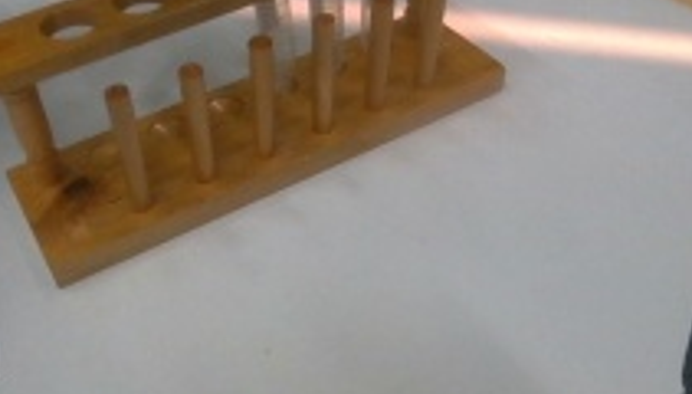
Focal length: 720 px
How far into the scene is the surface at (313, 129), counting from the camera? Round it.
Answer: About 33 centimeters from the camera.
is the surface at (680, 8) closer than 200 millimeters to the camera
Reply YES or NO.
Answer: NO
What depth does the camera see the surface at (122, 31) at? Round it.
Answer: Looks like 26 centimeters.
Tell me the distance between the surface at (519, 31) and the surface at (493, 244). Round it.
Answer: Somewhere around 17 centimeters.
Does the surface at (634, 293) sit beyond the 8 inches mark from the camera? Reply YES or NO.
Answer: YES
